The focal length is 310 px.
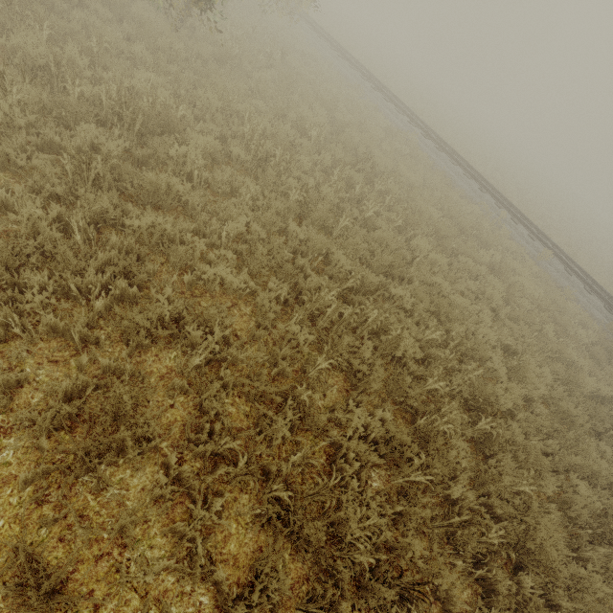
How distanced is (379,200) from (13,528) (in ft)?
29.2

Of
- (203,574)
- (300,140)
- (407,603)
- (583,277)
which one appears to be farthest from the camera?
(583,277)

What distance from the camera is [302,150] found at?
26.8ft

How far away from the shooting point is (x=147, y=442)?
10.2ft

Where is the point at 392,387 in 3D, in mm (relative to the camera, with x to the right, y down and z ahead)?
(1381, 1304, 4938)

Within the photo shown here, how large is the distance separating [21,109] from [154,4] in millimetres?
8907

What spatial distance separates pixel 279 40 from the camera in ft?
49.4

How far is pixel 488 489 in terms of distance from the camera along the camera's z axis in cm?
465

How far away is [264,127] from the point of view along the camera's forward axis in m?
8.00

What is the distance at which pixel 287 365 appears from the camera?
13.6 feet

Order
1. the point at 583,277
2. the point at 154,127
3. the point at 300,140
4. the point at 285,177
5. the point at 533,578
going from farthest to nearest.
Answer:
1. the point at 583,277
2. the point at 300,140
3. the point at 285,177
4. the point at 154,127
5. the point at 533,578

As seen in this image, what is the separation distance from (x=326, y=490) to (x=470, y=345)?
14.4ft

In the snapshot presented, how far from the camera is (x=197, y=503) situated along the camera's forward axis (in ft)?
9.09

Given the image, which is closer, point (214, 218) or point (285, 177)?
point (214, 218)

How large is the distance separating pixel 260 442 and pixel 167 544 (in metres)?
1.26

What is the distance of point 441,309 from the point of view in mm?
6609

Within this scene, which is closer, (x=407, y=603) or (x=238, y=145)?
(x=407, y=603)

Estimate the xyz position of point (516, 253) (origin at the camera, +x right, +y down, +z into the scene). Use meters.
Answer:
(8.75, -2.21, 12.76)

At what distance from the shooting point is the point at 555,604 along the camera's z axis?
13.4 feet

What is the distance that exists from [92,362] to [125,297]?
88 centimetres
